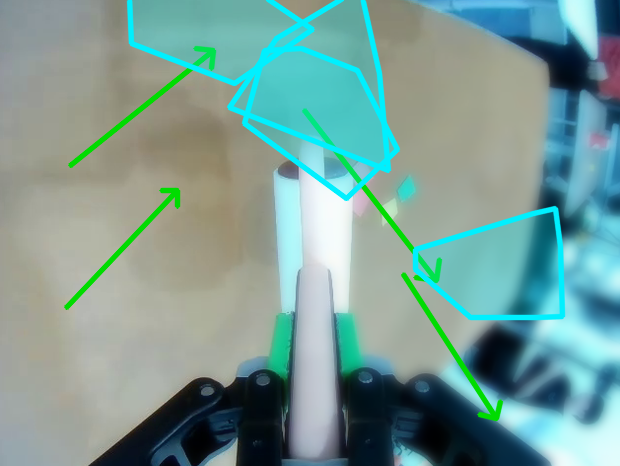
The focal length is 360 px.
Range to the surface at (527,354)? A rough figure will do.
around 70 inches
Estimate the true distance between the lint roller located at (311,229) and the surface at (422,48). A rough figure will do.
around 11 inches
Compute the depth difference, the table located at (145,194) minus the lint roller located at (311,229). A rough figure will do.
around 2 inches
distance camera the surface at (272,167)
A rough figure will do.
around 10 inches
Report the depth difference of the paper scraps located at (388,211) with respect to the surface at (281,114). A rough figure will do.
around 4 inches
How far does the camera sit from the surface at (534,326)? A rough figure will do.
around 63 inches
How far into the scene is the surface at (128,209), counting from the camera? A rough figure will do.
around 8 inches
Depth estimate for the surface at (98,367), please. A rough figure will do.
around 8 inches
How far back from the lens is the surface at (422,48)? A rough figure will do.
around 12 inches
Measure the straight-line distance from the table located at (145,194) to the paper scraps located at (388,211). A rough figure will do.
around 9 inches
